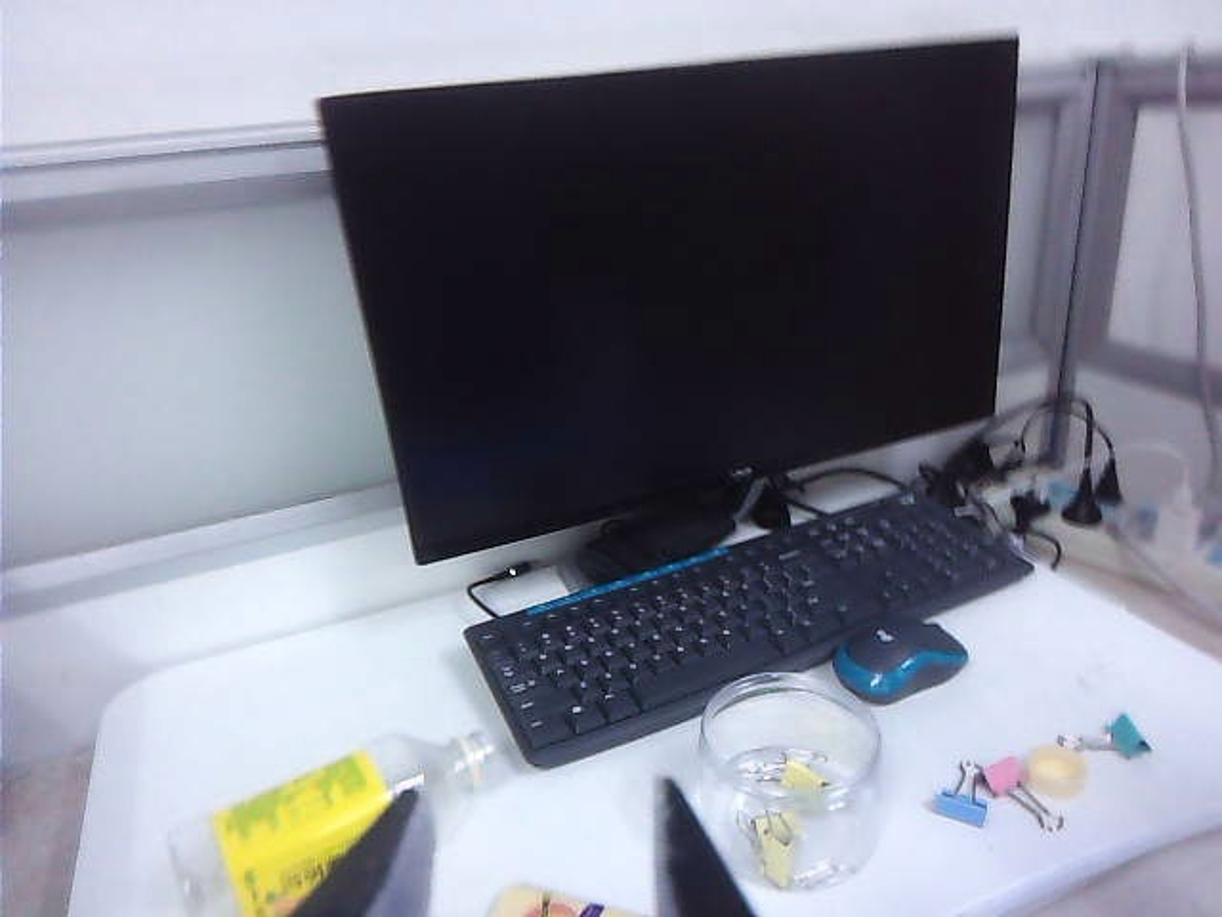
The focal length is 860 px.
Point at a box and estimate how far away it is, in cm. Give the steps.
Position in the image: (720, 742)
Edge pixels: (699, 782), (875, 782)
Size in the image = 875 - 699 = 176 px
True size ≈ 10.0 cm
Depth = focal length * true size / size in the image = 860 * 10.0 / 176 = 48.9 cm
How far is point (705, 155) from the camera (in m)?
0.61
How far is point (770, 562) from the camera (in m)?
0.71
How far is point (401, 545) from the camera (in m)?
0.73
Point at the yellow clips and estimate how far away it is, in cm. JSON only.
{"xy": [779, 835], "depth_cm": 48.2}
